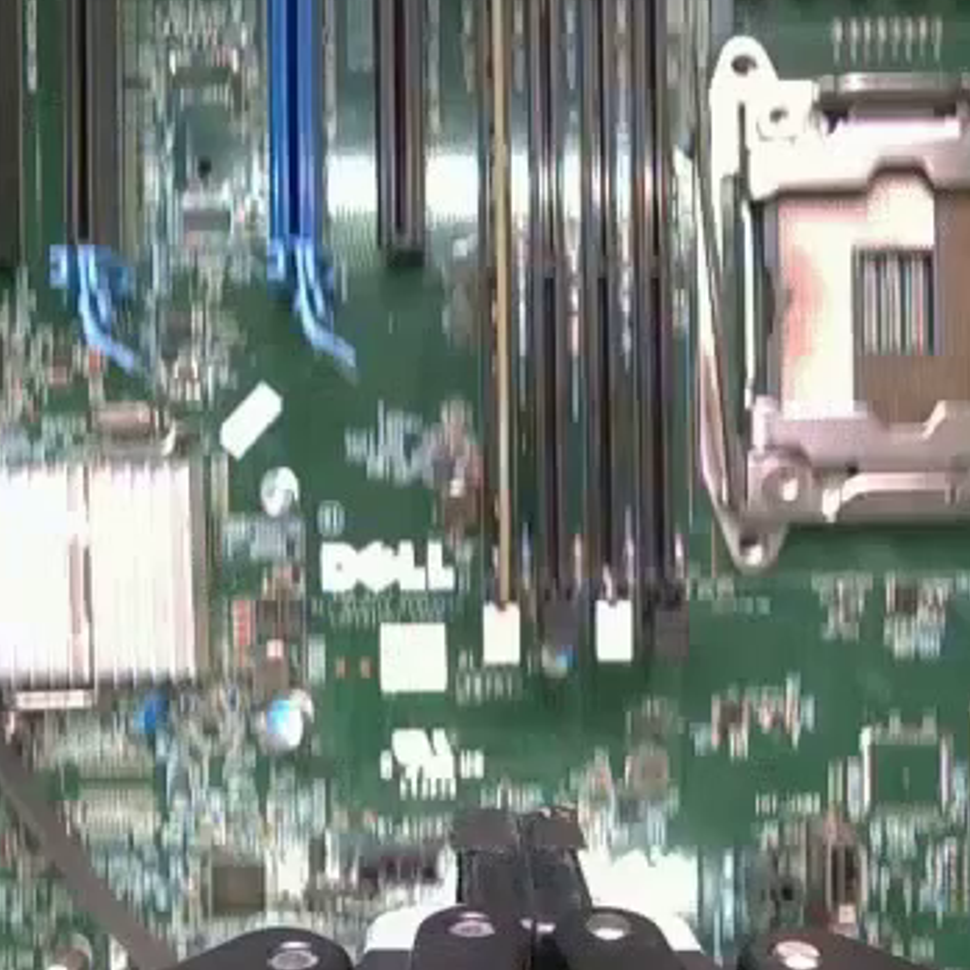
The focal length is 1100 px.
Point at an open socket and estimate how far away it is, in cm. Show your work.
Position in the image: (899, 309)
Endpoints: (892, 76), (901, 520)
Span in the image = sqrt((901 - 892)^2 + (520 - 76)^2) = 444 px
Physical span ≈ 8.6 cm
Depth = focal length * physical span / span in the image = 1100 * 8.6 / 444 = 21.3 cm
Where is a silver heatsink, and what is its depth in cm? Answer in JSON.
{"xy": [79, 576], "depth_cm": 21.6}
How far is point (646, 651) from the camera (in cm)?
21.5
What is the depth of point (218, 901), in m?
0.218
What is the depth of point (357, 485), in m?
0.218
